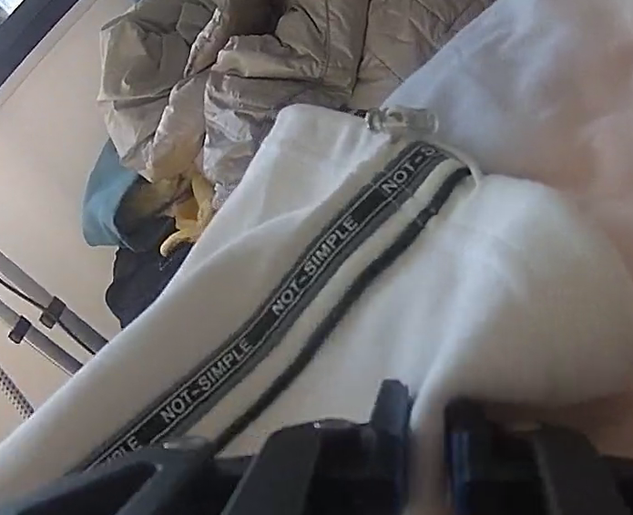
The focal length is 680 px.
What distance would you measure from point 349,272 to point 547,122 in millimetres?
80

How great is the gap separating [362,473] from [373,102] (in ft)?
2.472

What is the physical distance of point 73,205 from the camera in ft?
4.426

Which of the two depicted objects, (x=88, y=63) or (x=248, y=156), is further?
(x=88, y=63)

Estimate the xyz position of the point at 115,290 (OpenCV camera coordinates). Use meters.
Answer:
(-0.321, 0.052, 1.049)

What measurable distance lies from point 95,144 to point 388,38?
0.761 m

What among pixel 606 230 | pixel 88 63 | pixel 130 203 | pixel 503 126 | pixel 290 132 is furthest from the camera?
pixel 88 63

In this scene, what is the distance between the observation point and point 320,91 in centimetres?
81.8

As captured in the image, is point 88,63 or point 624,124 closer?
point 624,124

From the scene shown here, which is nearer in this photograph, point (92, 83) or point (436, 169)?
point (436, 169)

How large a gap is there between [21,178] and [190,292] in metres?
1.270

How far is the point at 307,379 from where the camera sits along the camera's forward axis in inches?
7.32

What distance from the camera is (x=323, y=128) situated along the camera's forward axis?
0.238 m

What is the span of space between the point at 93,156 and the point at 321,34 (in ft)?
2.306

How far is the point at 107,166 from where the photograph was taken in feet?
3.803

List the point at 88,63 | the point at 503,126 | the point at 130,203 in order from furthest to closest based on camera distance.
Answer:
the point at 88,63 > the point at 130,203 > the point at 503,126

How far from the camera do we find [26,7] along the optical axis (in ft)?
4.194

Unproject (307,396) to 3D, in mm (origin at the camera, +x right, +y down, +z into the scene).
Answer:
(-3, 38, 183)

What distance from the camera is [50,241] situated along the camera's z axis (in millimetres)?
1365

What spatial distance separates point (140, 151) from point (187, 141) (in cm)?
12.4

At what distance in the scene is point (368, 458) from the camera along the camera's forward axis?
0.095 metres

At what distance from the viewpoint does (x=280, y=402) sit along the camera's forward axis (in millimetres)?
188

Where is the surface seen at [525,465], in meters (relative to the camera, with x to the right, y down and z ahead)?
(0.028, 0.029, 0.089)
